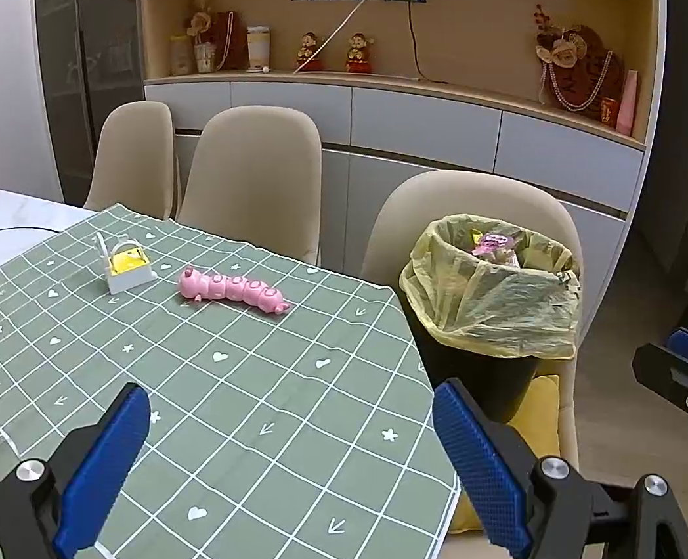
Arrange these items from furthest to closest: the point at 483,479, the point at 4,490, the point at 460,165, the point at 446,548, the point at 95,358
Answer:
1. the point at 460,165
2. the point at 446,548
3. the point at 95,358
4. the point at 483,479
5. the point at 4,490

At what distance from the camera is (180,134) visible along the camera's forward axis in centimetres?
133.9

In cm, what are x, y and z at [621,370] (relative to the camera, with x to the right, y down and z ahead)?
(130.2, 40.7, 150.7)

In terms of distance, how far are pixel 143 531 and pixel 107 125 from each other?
59.78 inches

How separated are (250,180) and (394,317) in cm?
75.9

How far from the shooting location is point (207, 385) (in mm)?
371

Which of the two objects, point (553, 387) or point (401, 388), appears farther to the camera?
point (553, 387)

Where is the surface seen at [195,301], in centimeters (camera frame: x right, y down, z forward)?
(-18.5, 2.8, 48.2)

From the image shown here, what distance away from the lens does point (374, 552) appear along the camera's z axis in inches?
9.81

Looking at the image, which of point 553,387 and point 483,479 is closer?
point 483,479

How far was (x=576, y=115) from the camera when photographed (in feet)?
3.30

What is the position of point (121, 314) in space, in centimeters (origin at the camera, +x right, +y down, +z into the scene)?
(-27.6, 4.4, 44.5)

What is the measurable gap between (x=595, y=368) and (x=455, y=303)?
59.06 inches

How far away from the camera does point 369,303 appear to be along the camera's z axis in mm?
508

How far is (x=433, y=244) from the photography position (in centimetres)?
51.9

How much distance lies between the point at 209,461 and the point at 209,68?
4.776 feet

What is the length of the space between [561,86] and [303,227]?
941 mm

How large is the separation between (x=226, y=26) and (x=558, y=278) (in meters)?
1.50

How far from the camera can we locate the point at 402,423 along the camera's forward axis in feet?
1.17

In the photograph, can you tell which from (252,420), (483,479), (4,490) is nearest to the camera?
(4,490)

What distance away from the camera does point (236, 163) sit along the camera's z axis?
1.08m

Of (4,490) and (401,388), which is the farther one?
(401,388)

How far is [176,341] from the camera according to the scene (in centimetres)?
41.9
